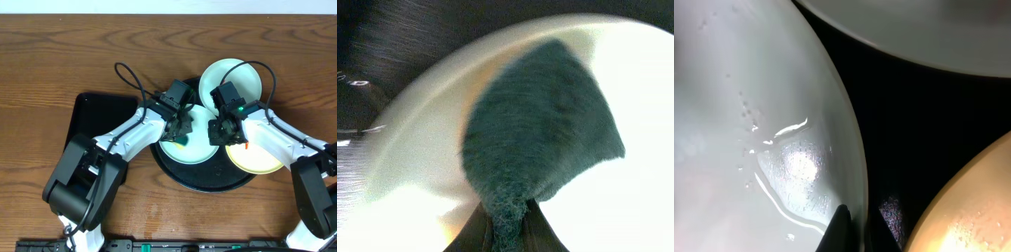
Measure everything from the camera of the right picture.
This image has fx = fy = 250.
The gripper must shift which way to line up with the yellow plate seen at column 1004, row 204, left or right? right
